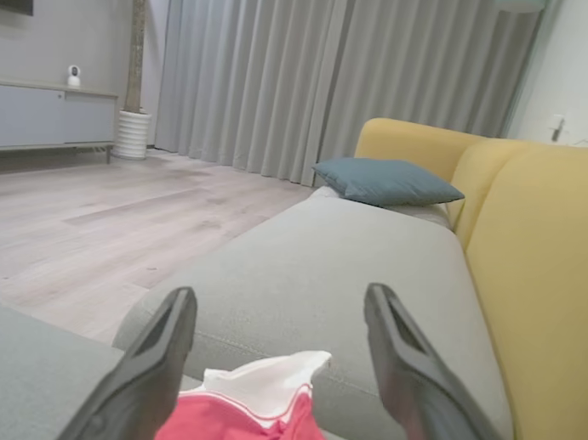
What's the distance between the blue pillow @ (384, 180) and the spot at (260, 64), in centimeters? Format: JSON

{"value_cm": 251.1}

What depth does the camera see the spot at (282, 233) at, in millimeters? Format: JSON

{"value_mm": 957}

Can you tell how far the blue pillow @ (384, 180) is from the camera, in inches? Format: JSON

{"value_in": 63.9}

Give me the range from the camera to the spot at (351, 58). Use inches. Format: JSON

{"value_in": 139.7}

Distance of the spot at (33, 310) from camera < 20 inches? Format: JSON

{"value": false}

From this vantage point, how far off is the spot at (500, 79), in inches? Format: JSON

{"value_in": 128.6}

